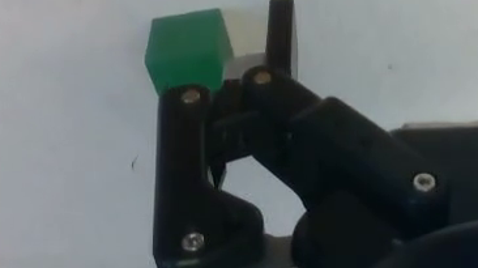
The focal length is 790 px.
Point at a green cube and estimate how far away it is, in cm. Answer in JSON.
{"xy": [188, 46], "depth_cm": 52.8}
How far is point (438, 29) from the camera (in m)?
0.58
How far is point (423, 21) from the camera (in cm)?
57.3
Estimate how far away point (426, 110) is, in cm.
63.1
